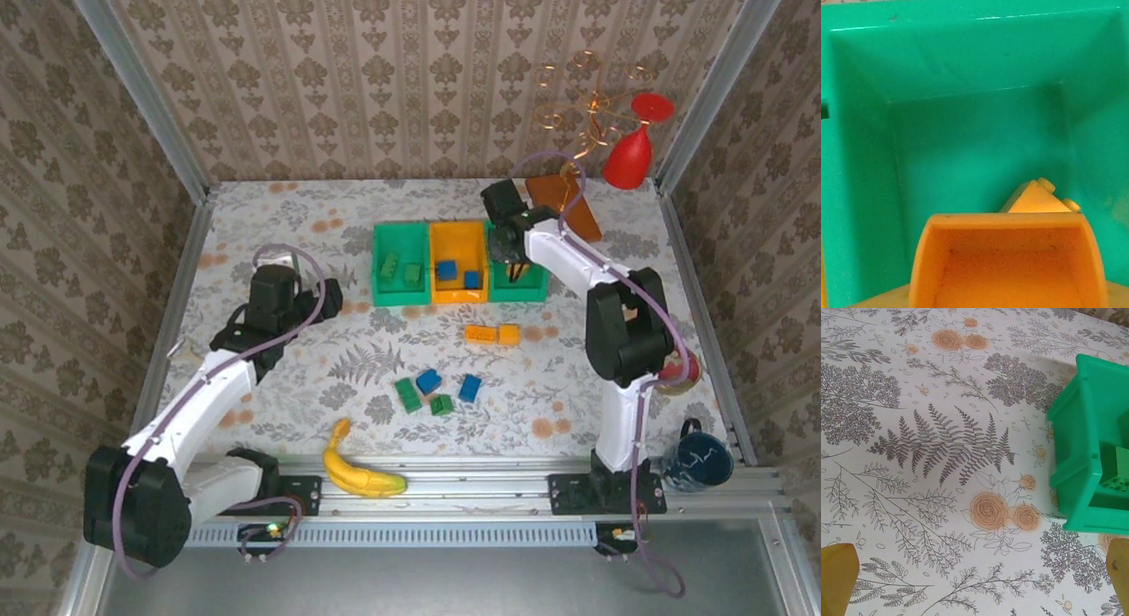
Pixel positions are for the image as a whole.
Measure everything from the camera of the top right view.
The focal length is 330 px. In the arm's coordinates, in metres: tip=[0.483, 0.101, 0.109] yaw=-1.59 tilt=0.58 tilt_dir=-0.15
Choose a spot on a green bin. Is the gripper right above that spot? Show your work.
Green bin: pixel (975, 54)
Going straight down, the gripper lands at: (1007, 290)
Offset right in the picture ≈ -0.009 m
Offset up in the picture ≈ 0.087 m
Picture right, in the arm's axes = (cos(yaw), sin(yaw)) = (cos(-1.59), sin(-1.59)) = (-0.019, -1.000)
Picture up, in the arm's axes = (-sin(yaw), cos(yaw)) = (1.000, -0.019)
Move = offset right × picture right + offset up × picture up = -0.009 × (-0.019, -1.000) + 0.087 × (1.000, -0.019) = (0.087, 0.007) m
Goal = tip + move = (0.483, 0.101) + (0.087, 0.007) = (0.570, 0.108) m
Distance to move = √(0.087² + 0.007²) = 0.087 m
Lined up (within 0.02 m)? 0.087 ≥ 0.02, so no
